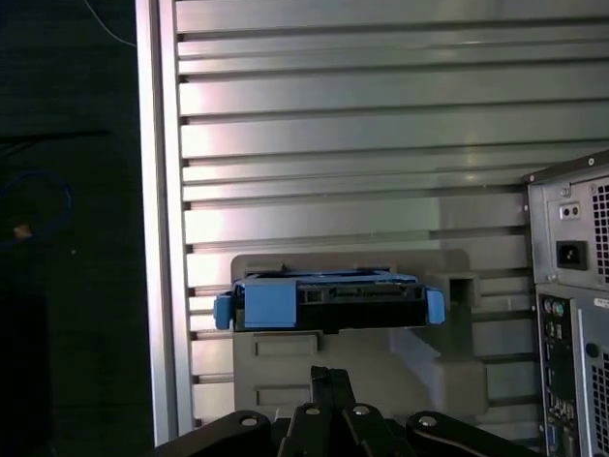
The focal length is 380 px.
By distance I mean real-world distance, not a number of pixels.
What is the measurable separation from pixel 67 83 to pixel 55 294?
63.8 centimetres

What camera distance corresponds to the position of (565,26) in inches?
14.47

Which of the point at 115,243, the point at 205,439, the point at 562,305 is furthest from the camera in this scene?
the point at 115,243

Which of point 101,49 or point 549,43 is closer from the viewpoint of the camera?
point 549,43

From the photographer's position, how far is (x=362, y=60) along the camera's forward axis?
0.362 m

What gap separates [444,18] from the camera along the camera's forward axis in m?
0.365

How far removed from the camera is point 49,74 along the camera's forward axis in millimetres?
1165

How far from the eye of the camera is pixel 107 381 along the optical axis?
111.6 centimetres

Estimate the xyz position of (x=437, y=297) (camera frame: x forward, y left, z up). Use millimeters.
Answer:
(190, -66, -35)

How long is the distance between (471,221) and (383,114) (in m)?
0.129

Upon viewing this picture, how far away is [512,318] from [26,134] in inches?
53.48

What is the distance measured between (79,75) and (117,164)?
0.302 m

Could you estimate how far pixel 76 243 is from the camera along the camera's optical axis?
1.137m

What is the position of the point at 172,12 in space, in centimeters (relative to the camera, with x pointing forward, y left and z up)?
(36.1, 12.4, 20.4)

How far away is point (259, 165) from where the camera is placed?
1.170 ft

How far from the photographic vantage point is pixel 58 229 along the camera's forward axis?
113.9 cm

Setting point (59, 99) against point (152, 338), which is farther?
point (59, 99)

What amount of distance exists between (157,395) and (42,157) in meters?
1.101

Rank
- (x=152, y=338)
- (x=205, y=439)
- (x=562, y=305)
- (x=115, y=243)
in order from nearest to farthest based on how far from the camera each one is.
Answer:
(x=205, y=439), (x=562, y=305), (x=152, y=338), (x=115, y=243)

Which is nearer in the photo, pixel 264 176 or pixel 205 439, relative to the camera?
pixel 205 439

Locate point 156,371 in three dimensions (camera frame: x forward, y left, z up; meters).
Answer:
(0.345, 0.135, -0.130)

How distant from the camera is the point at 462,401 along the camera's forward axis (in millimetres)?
205

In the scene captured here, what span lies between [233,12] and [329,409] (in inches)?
14.42
